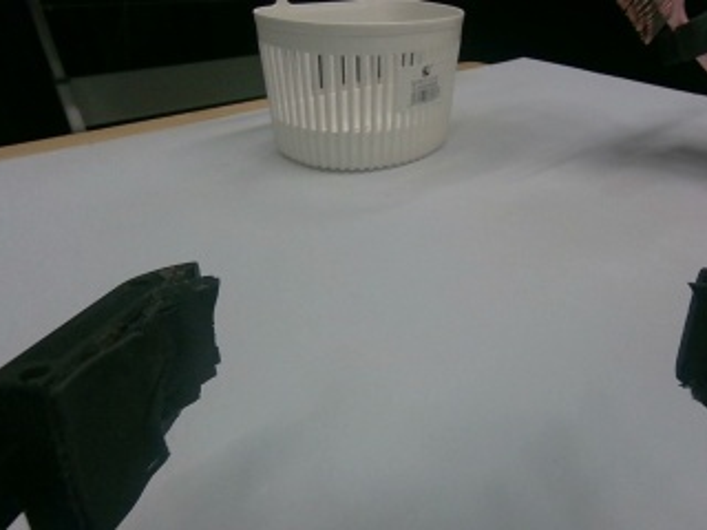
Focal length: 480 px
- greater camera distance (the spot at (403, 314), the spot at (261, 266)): The spot at (261, 266)
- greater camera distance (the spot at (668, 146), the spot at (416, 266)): The spot at (668, 146)
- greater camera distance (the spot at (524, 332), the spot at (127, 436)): The spot at (524, 332)
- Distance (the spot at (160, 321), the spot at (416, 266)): 0.194 meters
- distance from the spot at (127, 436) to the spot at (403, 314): 0.166 meters
